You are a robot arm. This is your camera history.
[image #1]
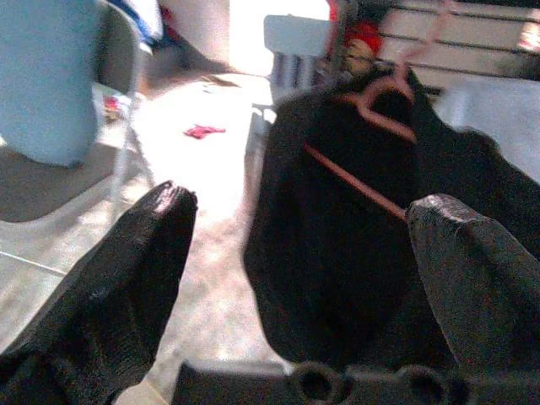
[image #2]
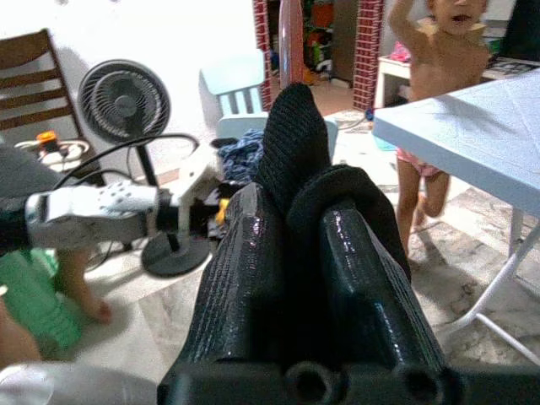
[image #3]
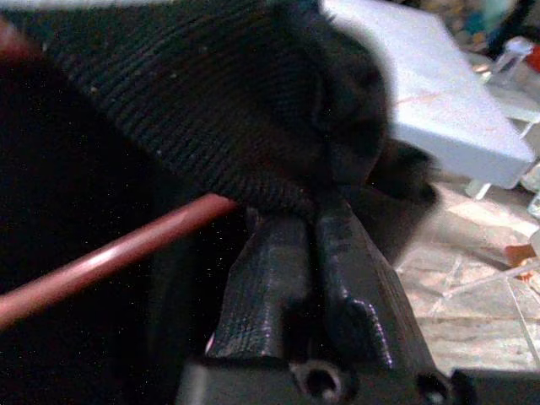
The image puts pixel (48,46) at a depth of 61 millimetres.
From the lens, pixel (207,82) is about 65 millimetres away.
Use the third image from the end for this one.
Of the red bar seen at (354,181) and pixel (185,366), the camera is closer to pixel (185,366).
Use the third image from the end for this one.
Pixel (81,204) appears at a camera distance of 715 millimetres.
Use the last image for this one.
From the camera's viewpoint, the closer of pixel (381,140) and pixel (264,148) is pixel (264,148).
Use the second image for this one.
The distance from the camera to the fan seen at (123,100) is 904 millimetres.
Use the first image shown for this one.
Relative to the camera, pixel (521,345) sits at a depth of 62 millimetres.
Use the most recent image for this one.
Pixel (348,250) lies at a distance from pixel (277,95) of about 38 millimetres.
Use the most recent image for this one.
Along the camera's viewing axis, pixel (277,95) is 78 millimetres out.
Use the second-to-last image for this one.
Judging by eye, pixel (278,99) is 95 millimetres from the camera.
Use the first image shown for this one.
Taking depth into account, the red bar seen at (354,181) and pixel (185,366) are 288 millimetres apart.
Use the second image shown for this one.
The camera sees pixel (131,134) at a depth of 922 millimetres.
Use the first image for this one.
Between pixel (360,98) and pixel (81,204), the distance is 638 millimetres.
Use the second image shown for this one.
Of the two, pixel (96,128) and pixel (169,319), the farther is pixel (169,319).
